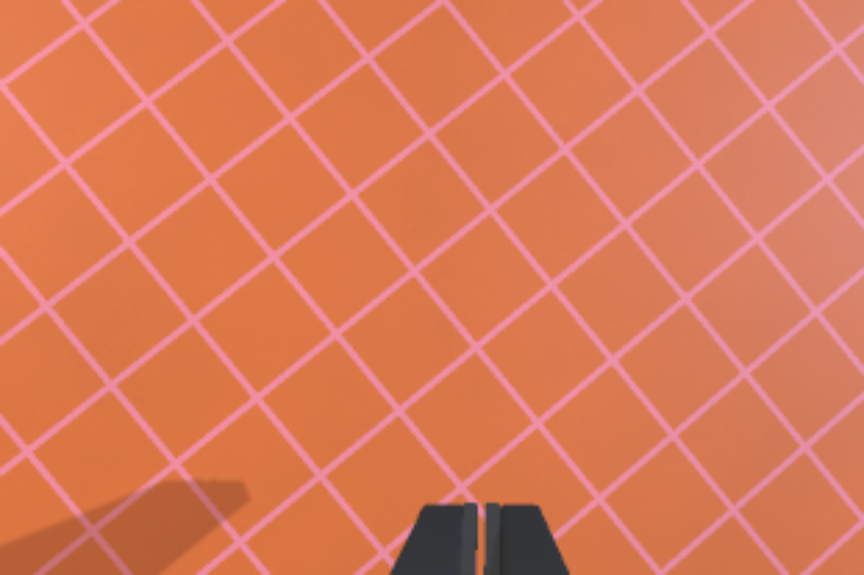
The arm brings its fingertips to the point at [93, 348] by translating the gripper 3.4 in left, 0.0 in up and 2.3 in forward.
